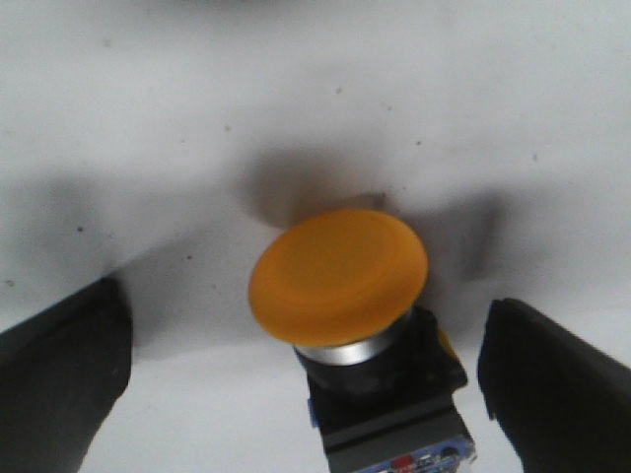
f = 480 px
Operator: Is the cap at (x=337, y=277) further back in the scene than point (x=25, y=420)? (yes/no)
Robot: Yes.
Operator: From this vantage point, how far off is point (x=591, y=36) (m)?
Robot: 0.106m.
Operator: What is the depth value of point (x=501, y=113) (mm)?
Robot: 111mm.
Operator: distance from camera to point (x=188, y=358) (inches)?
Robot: 5.1in.
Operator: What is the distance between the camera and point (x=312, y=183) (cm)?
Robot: 11.2cm.
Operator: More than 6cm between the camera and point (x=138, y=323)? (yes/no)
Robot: Yes.
